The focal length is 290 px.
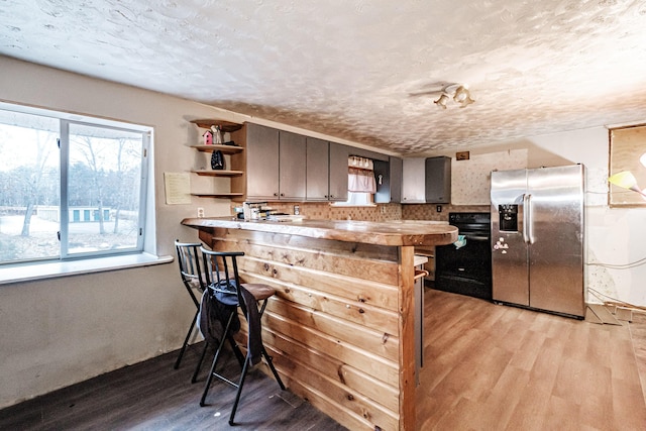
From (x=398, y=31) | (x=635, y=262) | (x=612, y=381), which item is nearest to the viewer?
(x=398, y=31)

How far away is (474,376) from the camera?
232 centimetres

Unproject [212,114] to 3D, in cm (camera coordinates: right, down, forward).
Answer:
(-117, -107, 306)

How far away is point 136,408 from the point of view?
2.00m

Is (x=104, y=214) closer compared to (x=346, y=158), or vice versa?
(x=104, y=214)

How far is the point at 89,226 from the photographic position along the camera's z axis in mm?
2607

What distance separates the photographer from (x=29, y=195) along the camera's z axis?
2.30m

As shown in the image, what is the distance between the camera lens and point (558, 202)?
3.60 meters

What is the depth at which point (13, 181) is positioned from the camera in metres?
2.23

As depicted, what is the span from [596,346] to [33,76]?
5.35 m

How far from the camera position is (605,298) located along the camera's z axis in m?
3.88

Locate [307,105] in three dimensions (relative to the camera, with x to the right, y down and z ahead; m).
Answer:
(-0.16, -1.14, 2.98)

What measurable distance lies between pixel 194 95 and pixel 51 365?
2.49 meters

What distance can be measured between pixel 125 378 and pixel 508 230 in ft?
15.1

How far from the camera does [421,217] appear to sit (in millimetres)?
5555

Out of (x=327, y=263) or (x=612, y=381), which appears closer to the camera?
(x=327, y=263)

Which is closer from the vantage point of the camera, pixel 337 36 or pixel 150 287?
pixel 337 36

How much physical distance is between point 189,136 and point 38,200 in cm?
130

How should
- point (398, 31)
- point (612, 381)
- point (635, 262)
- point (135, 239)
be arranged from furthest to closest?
point (635, 262) → point (135, 239) → point (612, 381) → point (398, 31)

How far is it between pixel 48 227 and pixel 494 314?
189 inches

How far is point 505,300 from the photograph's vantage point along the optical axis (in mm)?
4016

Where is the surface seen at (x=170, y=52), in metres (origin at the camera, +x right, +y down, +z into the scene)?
(-1.03, -1.09, 1.94)

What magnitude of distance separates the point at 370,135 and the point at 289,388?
3.32 metres
